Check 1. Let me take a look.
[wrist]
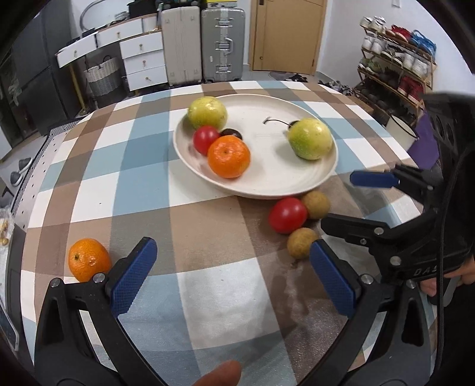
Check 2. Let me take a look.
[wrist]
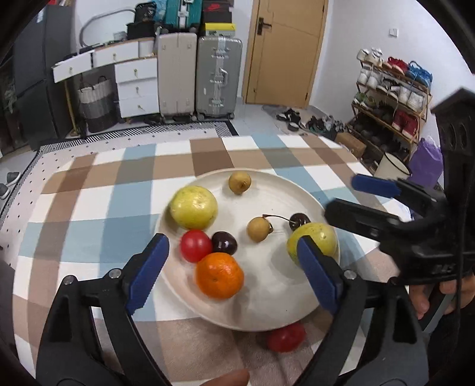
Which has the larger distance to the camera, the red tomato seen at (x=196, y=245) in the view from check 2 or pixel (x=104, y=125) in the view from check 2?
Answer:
Pixel (x=104, y=125) in the view from check 2
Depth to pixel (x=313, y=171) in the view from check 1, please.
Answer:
~0.214 m
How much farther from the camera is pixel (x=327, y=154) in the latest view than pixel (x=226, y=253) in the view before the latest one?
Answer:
0.251 m
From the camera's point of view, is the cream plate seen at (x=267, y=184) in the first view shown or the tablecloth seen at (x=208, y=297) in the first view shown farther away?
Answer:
The cream plate
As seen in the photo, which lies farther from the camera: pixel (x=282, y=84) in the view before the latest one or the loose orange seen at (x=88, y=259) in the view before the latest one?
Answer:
Pixel (x=282, y=84) in the view before the latest one
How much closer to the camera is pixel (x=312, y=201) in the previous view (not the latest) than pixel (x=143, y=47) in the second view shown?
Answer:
0.905 m
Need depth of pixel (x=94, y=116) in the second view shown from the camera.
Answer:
~1.328 m
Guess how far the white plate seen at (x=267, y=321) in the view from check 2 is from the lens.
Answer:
~0.138 m
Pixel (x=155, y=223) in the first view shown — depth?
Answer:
~0.173 m
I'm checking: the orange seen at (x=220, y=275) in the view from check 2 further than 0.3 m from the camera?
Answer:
No
